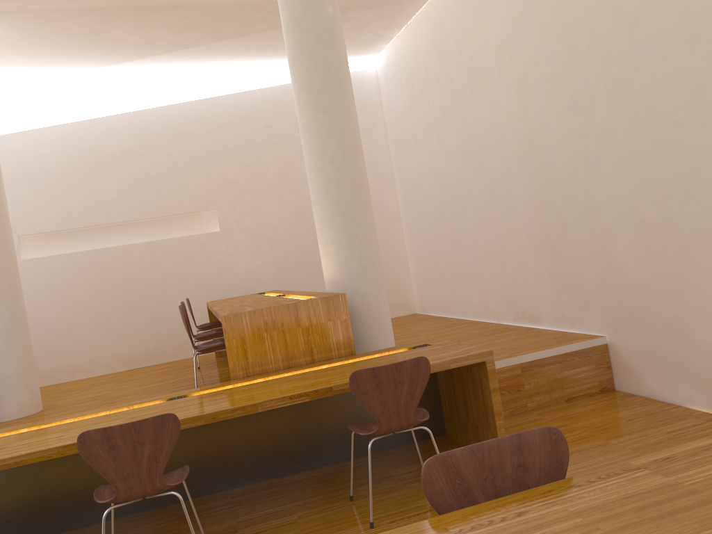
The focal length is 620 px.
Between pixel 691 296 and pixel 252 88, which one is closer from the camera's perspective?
pixel 691 296

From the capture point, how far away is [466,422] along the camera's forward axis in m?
3.53

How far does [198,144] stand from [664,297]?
5287 millimetres

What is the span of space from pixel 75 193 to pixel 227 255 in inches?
69.5

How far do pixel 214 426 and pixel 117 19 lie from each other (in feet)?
12.7

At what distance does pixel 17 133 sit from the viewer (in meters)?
6.64

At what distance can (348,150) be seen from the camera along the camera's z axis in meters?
4.26

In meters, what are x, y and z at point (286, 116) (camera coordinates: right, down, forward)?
(-0.84, -1.81, 7.42)

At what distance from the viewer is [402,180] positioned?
749cm

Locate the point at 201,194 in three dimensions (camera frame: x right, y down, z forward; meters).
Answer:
(-1.78, -0.84, 7.13)

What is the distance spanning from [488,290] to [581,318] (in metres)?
1.39

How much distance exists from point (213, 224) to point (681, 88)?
5.35 metres

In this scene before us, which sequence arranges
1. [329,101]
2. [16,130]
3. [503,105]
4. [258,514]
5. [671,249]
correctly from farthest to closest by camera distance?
1. [16,130]
2. [503,105]
3. [329,101]
4. [671,249]
5. [258,514]

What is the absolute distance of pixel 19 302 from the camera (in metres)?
5.01

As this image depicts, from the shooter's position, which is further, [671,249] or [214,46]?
[214,46]

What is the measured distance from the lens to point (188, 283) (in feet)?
23.2

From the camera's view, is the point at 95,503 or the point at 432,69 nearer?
the point at 95,503

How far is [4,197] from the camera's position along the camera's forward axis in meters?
5.06

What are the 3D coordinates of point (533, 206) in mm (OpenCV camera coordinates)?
(1396, -473, 4847)

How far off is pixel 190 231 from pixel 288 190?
1.25 metres

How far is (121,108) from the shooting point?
23.1ft

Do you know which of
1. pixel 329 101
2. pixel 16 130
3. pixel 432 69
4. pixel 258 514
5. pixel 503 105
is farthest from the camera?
pixel 16 130

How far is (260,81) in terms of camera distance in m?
7.47
